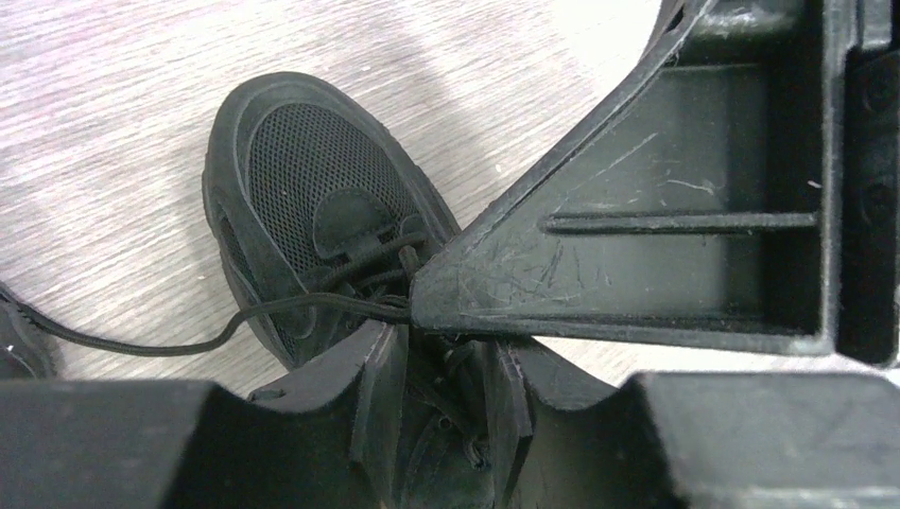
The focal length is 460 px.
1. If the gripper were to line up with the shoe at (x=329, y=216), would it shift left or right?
The shoe at (x=329, y=216)? left.
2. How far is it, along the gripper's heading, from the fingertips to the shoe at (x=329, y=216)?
Around 3.3 cm forward.
